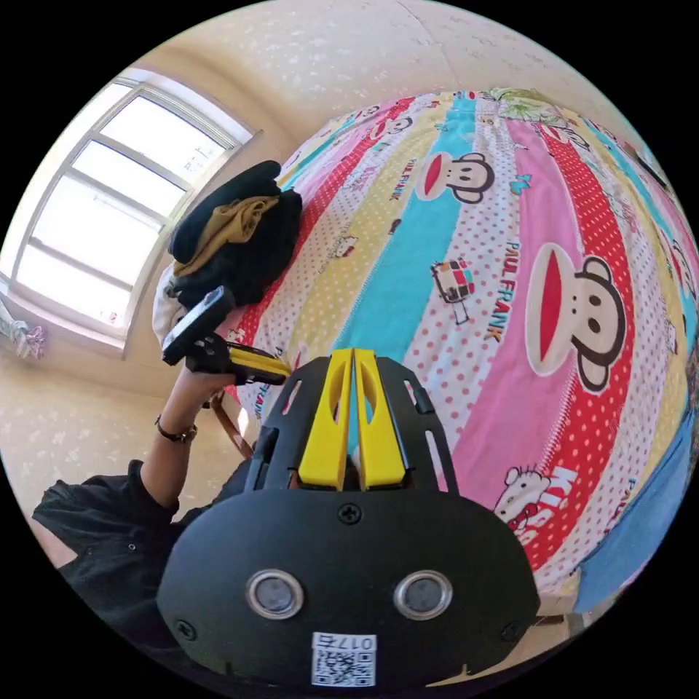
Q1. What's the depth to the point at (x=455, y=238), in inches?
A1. It's 10.0 inches away.

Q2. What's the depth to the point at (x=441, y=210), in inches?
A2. It's 10.8 inches away.

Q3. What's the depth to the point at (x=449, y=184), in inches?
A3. It's 10.8 inches away.

